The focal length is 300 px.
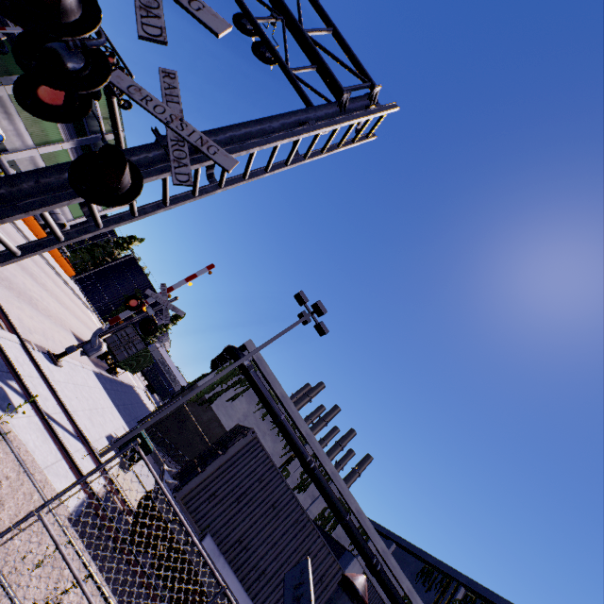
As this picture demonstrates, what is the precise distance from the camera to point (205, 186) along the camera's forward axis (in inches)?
193

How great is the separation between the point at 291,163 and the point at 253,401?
79.6 feet

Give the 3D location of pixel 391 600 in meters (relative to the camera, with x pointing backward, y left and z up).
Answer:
(-25.08, -7.41, -24.80)

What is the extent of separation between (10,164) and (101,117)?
38.6 feet

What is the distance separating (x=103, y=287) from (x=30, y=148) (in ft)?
115

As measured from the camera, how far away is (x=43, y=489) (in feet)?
18.6

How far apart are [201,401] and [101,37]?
25571mm

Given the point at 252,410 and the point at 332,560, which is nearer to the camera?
the point at 332,560

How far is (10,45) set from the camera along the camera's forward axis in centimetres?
2945

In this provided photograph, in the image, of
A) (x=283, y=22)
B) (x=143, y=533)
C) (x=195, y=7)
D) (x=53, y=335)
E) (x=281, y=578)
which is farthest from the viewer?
(x=53, y=335)

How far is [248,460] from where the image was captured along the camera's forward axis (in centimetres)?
904

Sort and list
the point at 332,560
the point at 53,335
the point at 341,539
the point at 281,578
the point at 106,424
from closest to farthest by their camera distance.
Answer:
the point at 281,578 < the point at 332,560 < the point at 106,424 < the point at 53,335 < the point at 341,539

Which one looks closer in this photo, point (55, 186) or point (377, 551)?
point (55, 186)

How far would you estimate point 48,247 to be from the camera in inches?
150

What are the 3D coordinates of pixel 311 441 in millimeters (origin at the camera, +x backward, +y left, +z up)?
(-26719, -877, -12316)

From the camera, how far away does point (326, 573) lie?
29.2 feet

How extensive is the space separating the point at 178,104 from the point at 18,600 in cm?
652

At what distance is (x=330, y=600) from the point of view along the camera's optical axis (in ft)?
3.50

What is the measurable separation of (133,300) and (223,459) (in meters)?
8.25

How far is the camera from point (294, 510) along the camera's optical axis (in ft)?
29.8

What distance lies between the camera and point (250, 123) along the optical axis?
4918mm

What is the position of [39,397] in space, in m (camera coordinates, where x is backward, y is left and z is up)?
(-8.30, 7.23, -2.63)

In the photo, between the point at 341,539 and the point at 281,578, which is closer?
the point at 281,578
